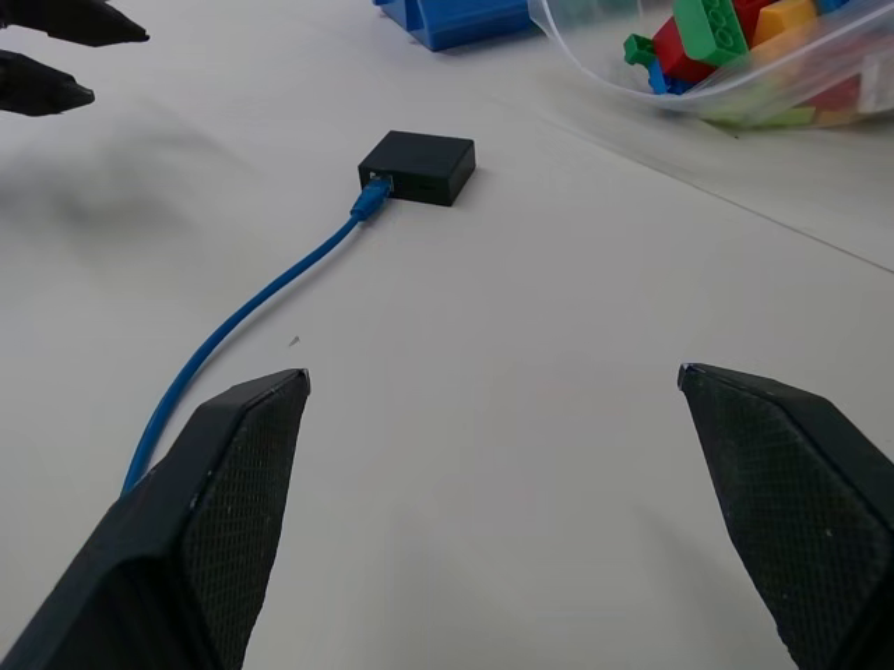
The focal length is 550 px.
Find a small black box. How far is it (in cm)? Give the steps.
Pixel: (429, 168)
Edge pixels: (366, 159), (470, 174)
Apparent span = √((470 − 366)² + (174 − 159)²) = 105 px
Actual span ≈ 5.8 cm
Distance from the camera = focal length × actual span / apparent span = 550 × 5.8 / 105 = 30.4 cm
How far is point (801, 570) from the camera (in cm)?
6.9
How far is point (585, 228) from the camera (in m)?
0.275
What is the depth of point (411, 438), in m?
0.190
